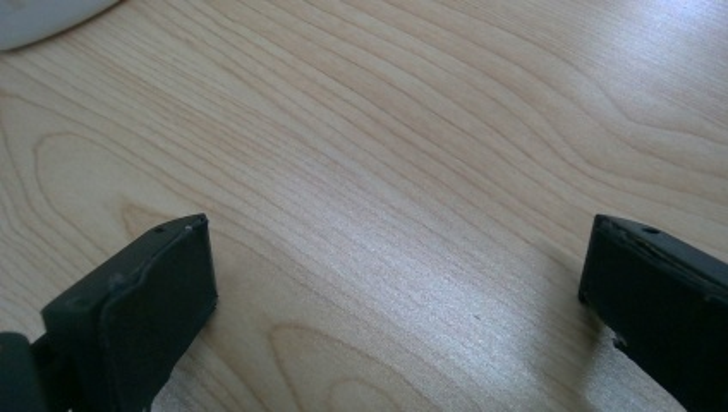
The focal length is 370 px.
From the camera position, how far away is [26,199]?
108 mm

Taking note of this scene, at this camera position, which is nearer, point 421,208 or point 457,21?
point 421,208

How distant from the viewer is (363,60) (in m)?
0.133

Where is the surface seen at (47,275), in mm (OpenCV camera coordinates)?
(-84, 18, 98)

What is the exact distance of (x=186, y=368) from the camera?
88mm

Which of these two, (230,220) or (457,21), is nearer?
(230,220)

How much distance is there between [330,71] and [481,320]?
94mm

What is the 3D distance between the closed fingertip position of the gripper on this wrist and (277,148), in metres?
0.044

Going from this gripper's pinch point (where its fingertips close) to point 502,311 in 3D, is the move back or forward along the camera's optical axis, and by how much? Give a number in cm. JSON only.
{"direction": "back", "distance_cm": 1.7}

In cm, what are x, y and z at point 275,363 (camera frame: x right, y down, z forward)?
(-2.1, 3.7, 8.9)

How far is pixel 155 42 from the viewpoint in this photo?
0.137m

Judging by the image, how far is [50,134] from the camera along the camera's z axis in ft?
0.387

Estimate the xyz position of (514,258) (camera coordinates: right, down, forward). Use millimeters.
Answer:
(41, 14, 101)

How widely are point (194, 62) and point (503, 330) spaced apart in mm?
132

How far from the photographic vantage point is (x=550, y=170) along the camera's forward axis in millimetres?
113

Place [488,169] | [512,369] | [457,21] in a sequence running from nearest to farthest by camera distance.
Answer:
[512,369]
[488,169]
[457,21]

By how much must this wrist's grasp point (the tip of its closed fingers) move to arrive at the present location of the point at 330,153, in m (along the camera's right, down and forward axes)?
(-0.019, -0.025, 0.003)

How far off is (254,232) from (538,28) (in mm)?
128

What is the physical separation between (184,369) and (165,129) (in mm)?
74

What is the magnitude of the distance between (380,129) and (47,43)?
129 mm

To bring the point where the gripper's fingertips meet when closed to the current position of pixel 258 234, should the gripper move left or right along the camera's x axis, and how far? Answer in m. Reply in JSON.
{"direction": "left", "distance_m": 0.038}

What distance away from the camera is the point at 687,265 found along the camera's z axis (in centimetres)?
6.2

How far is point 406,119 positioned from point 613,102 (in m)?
0.071

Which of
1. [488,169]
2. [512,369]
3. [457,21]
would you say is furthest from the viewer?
[457,21]

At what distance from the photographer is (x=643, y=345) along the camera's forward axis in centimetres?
7.0

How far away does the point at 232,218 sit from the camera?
105 millimetres
